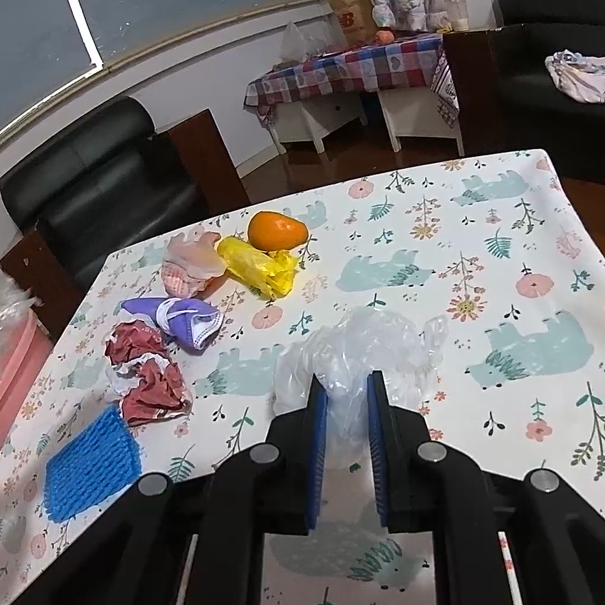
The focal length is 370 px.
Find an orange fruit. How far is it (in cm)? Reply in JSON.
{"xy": [273, 231], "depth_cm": 28.8}
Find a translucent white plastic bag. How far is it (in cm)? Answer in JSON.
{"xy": [369, 340], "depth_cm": 12.8}
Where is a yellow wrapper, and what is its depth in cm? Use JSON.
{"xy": [270, 273], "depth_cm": 24.6}
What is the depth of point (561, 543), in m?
0.05
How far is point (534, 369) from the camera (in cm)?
15.4
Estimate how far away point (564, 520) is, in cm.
5.2
